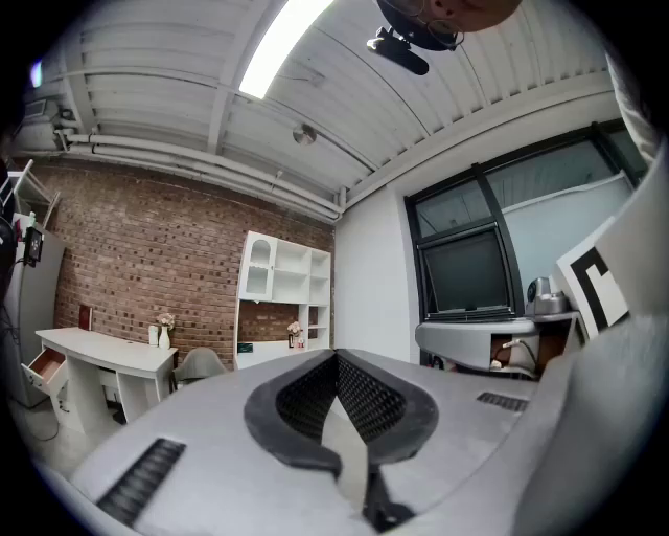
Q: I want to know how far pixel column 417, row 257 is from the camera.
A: ~1.67 meters
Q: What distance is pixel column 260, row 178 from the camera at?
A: ~1.52 meters
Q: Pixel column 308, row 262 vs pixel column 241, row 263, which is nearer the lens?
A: Pixel column 241, row 263
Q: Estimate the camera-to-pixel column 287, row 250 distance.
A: ~1.87 meters
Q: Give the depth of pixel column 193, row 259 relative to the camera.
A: ~1.29 meters
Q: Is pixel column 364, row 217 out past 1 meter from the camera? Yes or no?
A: Yes
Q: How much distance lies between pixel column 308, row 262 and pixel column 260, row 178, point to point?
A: ~1.10 meters
